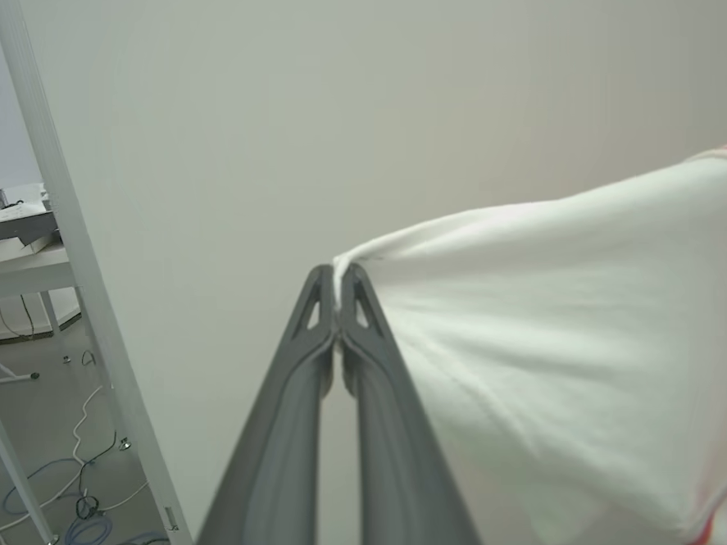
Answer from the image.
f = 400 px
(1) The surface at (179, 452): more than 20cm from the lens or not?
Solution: Yes
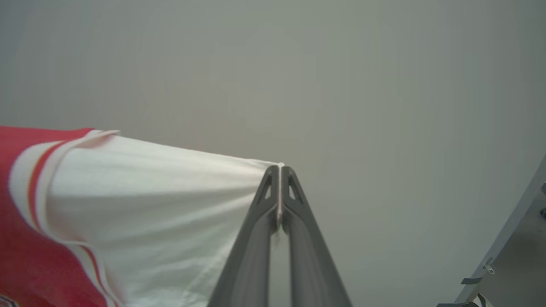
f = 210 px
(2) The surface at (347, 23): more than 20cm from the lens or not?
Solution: Yes
